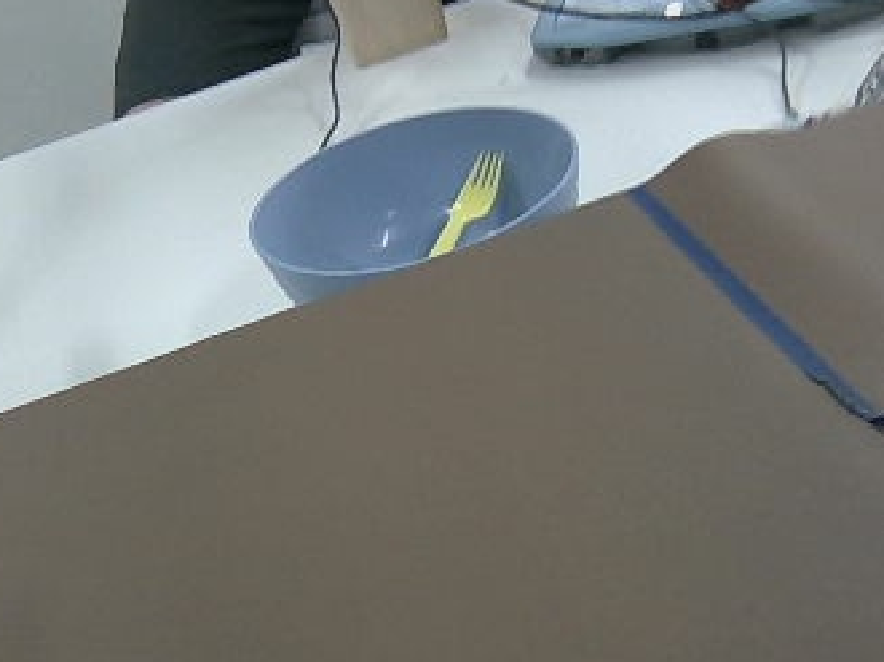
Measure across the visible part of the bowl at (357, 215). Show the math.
Physical size: about 19.2 cm
Opposite edges: (254, 246), (570, 134)
Apparent size = sqrt((570 - 254)^2 + (246 - 134)^2) = 335 px
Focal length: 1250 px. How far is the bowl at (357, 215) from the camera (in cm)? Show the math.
Distance from the camera = focal length * physical size / apparent size = 1250 * 19.2 / 335 = 71.6 cm
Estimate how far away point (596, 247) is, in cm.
59.5
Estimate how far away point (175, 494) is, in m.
0.53
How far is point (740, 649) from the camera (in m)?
0.39
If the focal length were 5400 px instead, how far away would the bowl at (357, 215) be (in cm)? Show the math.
Distance from the camera = focal length * physical size / apparent size = 5400 * 19.2 / 335 = 309.5 cm
